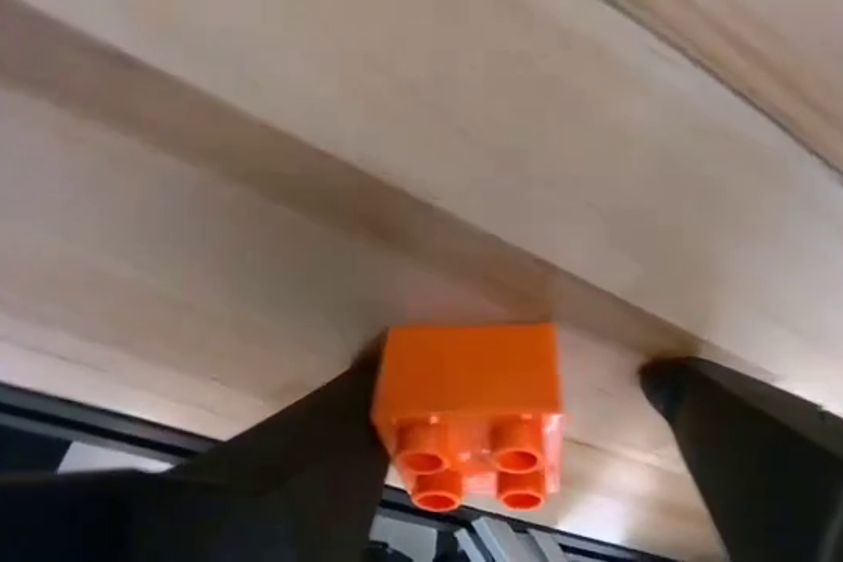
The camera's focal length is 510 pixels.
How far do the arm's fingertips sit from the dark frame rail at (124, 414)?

Around 3.5 in, I'd say.

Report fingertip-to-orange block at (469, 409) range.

Around 1.4 in to the orange block at (469, 409).

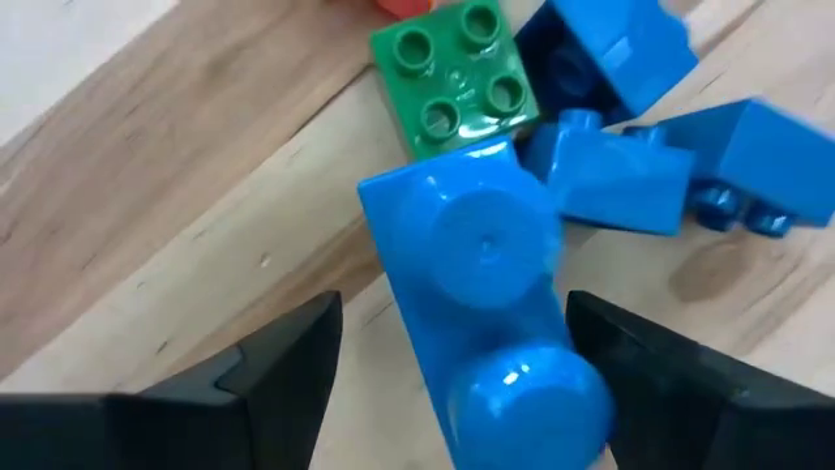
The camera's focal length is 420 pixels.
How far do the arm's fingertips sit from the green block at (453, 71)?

Around 2.3 in, I'd say.

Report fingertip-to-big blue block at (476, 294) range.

Around 1.8 in to the big blue block at (476, 294).

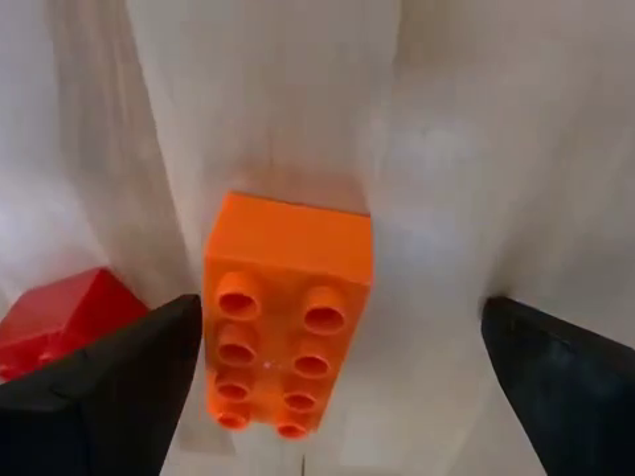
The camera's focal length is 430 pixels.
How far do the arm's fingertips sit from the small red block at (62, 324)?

Around 2.6 in, I'd say.

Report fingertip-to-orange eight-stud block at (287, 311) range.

Around 1.4 in to the orange eight-stud block at (287, 311).

